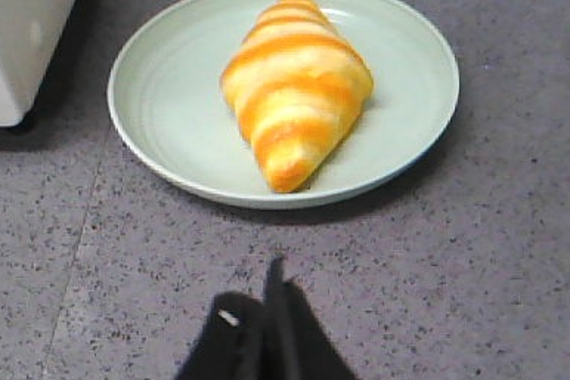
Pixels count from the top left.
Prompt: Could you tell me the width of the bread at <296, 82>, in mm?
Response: 75 mm

